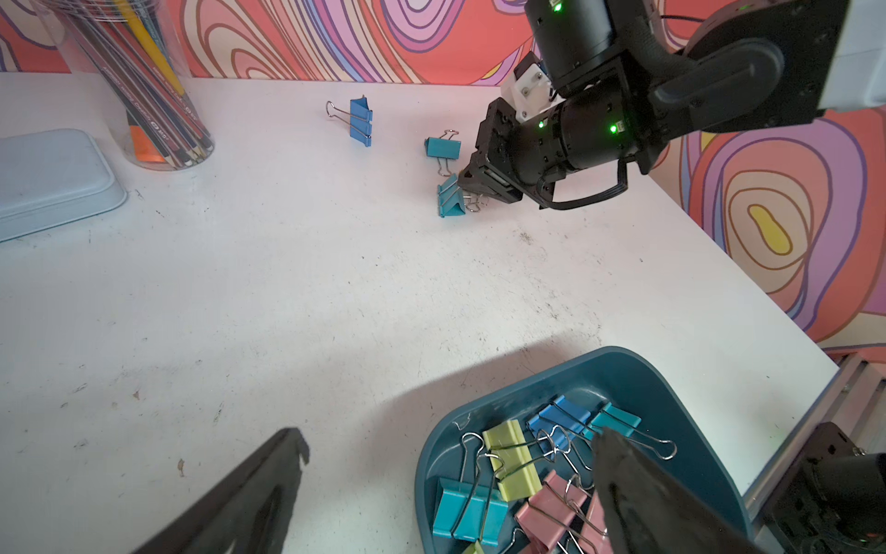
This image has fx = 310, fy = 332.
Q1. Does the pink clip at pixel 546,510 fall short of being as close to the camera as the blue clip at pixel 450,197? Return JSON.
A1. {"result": "no"}

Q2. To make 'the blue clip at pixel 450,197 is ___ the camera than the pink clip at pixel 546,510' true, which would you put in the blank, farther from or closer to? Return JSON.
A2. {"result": "farther from"}

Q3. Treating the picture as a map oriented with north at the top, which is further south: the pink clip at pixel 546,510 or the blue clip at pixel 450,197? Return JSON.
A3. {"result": "the pink clip"}

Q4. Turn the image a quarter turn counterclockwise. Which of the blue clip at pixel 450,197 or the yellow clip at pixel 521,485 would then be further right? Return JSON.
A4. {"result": "the yellow clip"}

